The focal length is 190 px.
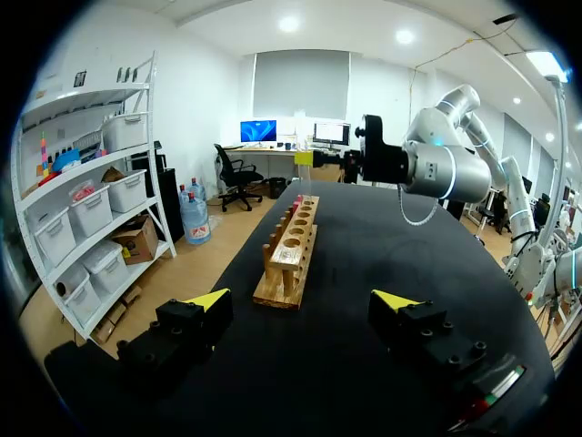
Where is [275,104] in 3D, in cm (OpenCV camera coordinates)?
(-39.0, -184.7, 257.1)

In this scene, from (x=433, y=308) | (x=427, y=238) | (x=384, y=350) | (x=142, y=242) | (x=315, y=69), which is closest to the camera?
(x=433, y=308)

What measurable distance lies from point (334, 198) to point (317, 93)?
249.1cm

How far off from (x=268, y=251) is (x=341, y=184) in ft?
2.313

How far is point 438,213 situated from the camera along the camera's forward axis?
618 mm

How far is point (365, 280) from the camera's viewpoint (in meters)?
0.310

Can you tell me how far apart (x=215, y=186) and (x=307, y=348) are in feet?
9.716

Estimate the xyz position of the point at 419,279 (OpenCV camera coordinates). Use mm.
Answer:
(229, 110, 304)

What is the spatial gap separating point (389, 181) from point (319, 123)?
2.637m

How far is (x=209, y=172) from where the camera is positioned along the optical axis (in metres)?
2.545

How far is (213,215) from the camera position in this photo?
219.6 centimetres

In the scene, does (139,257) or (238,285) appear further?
(139,257)

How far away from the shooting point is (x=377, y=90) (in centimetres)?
218.4

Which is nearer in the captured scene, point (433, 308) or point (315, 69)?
point (433, 308)

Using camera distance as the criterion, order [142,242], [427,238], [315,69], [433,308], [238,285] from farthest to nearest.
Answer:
[315,69] → [142,242] → [427,238] → [238,285] → [433,308]

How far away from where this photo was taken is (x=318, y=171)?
79.59 inches

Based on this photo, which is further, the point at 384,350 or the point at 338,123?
the point at 338,123

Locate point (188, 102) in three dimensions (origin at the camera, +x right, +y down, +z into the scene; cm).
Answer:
(-136.1, -146.7, 170.8)

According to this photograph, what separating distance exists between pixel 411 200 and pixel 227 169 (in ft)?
6.303

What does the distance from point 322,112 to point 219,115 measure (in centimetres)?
154.4

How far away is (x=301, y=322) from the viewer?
0.233 m

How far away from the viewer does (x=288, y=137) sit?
9.159ft

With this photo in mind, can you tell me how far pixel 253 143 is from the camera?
279.5 cm
